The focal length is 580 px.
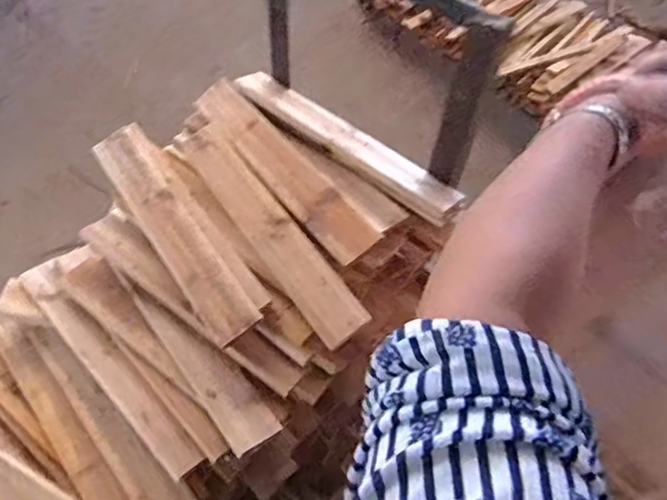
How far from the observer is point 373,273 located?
1.015 meters

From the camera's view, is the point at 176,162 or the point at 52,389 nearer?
the point at 52,389

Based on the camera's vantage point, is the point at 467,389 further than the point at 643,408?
No

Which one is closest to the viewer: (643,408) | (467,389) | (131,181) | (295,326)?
(467,389)

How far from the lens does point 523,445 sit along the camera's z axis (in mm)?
214

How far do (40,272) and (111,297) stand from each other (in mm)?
184

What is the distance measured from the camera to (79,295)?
1054 mm

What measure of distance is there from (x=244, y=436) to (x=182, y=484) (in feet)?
0.458

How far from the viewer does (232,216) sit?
41.87 inches

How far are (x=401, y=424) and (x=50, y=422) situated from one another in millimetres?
966

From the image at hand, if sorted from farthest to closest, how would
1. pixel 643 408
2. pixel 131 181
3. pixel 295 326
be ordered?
pixel 131 181, pixel 295 326, pixel 643 408

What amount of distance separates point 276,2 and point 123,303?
2.076ft

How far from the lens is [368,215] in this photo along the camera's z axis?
101.0cm

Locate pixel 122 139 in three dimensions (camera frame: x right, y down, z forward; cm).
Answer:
(-43.0, -22.5, 113.1)

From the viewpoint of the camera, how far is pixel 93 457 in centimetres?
97.6

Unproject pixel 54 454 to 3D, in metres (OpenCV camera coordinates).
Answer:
(-0.490, 0.360, 0.982)

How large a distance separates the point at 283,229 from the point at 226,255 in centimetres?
11.3

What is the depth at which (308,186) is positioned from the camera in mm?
1042

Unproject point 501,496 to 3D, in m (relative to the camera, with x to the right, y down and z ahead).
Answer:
(0.054, 0.081, 0.198)

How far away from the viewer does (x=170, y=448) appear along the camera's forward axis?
3.072 ft

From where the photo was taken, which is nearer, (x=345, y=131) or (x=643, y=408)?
(x=643, y=408)

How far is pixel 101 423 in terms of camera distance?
986 mm

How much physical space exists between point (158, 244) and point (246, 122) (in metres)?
0.305
